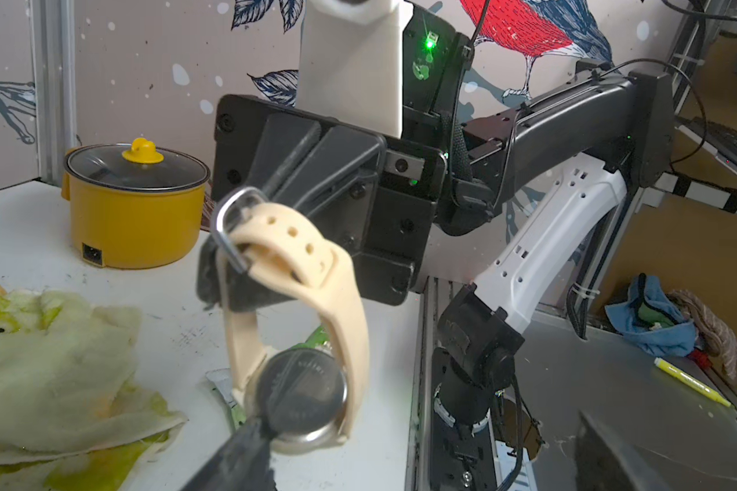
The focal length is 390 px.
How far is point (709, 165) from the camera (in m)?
0.690
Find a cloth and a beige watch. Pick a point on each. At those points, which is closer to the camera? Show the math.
Cloth: pixel (660, 339), depth ≈ 72.7 cm
Beige watch: pixel (273, 246), depth ≈ 9.2 cm
Depths: 9.2 < 72.7
Answer: beige watch
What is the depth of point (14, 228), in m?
0.564
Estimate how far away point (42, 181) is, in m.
0.735
